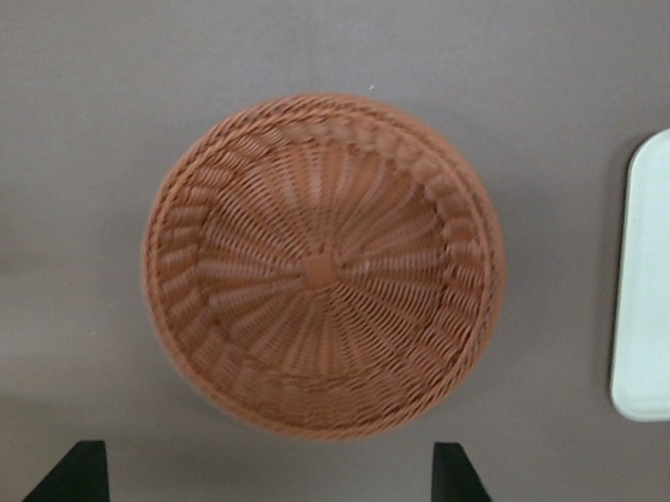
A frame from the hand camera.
[INFO] estimated 3D distance, the basket at pixel x=323, y=268 to the spot at x=29, y=343: 30.0 cm
[INFO] d(the spot at x=259, y=164, the spot at x=628, y=359): 37.7 cm
[INFO] the spot at x=259, y=164 depth: 46.0 cm
[INFO] depth to the basket at pixel x=323, y=268: 48.5 cm
[INFO] sensor-to-spot at x=628, y=359 distance: 51.1 cm
